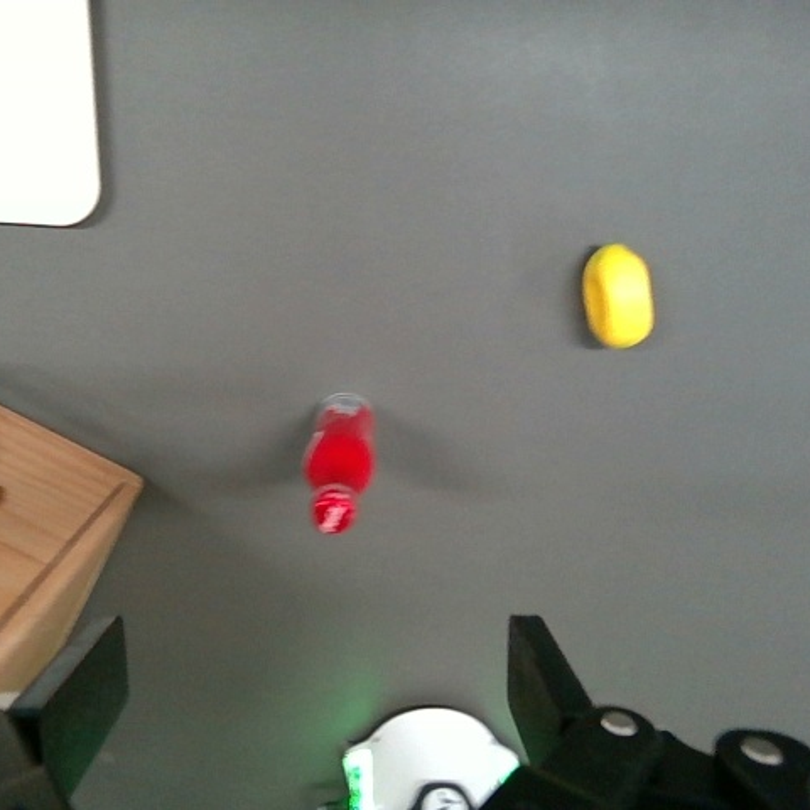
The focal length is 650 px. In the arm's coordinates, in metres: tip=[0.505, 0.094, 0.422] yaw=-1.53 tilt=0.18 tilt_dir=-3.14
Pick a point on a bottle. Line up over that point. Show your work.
Bottle: at (340, 456)
Spot straight below the gripper: (343, 316)
Error right in the picture ≈ -0.002 m
Error up in the picture ≈ -0.079 m
Picture right, in the arm's axes = (cos(yaw), sin(yaw)) = (cos(-1.53), sin(-1.53)) = (0.041, -0.999)
Picture up, in the arm's axes = (-sin(yaw), cos(yaw)) = (0.999, 0.041)
Move = error right × picture right + error up × picture up = -0.002 × (0.041, -0.999) + (-0.079) × (0.999, 0.041) = (-0.079, -0.001) m
Goal = tip + move = (0.505, 0.094) + (-0.079, -0.001) = (0.426, 0.093) m
Distance to move = √((-0.079)² + (-0.001)²) = 0.079 m
Lined up before moving (within 0.02 m)? 0.079 ≥ 0.02, so no
